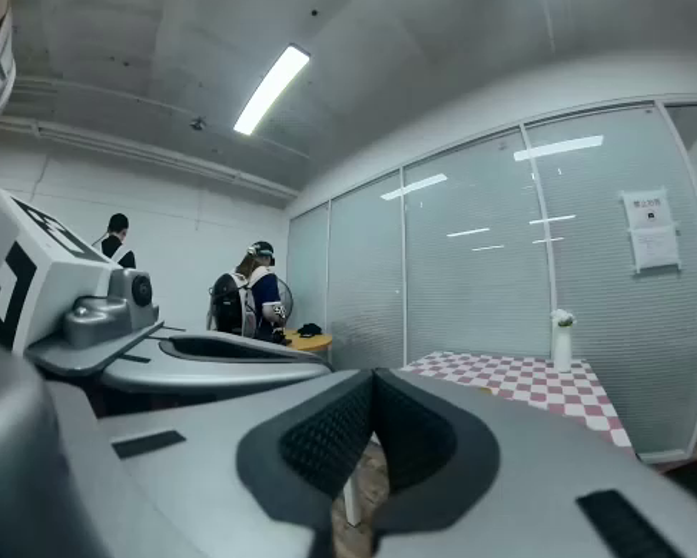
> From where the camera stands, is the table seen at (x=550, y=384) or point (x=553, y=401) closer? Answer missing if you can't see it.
It looks like point (x=553, y=401) is nearer.
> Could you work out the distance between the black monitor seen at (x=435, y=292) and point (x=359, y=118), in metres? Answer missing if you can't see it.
missing
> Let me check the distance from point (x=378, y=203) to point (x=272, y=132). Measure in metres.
Straight line: 2.30 metres.
